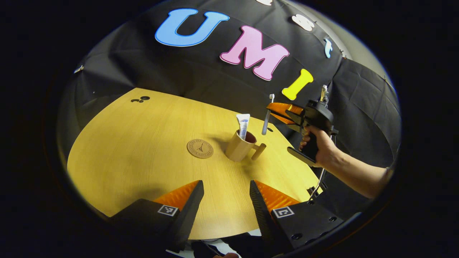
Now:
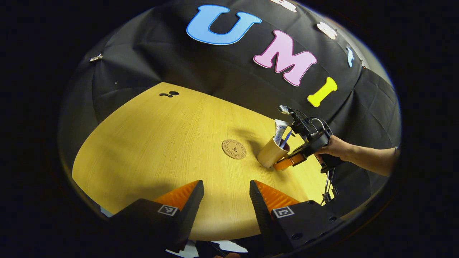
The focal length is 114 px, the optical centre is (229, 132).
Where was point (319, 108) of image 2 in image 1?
[295, 101]
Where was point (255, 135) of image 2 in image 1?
[225, 132]
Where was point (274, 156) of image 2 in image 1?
[242, 151]
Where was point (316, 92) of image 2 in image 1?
[291, 85]
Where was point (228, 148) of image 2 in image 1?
[193, 148]
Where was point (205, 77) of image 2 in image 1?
[174, 79]
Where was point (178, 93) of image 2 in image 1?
[149, 97]
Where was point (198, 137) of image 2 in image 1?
[164, 139]
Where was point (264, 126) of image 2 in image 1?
[236, 124]
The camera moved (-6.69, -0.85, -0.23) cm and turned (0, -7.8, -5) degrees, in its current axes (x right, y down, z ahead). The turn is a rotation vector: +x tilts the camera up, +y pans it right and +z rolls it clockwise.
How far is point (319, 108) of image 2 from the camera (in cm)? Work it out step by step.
Match in image 1: (295, 101)
Lens distortion: too large to triangulate
Depth by eye ~ 68.9 cm
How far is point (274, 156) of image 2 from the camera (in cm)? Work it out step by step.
Match in image 1: (242, 151)
Lens distortion: too large to triangulate
Depth by eye ~ 34.1 cm
